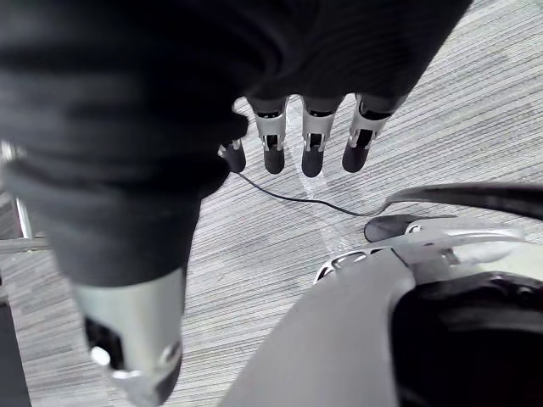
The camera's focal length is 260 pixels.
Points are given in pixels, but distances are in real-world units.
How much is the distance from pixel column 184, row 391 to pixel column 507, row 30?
Approx. 111.7 centimeters
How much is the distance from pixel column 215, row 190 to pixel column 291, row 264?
Approx. 57.6 centimeters
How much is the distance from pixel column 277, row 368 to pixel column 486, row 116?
Approx. 62.7 centimeters
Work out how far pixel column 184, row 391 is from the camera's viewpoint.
Approx. 70.5 centimeters
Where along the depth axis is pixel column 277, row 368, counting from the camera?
Approx. 9.4 centimeters
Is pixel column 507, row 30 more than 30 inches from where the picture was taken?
No
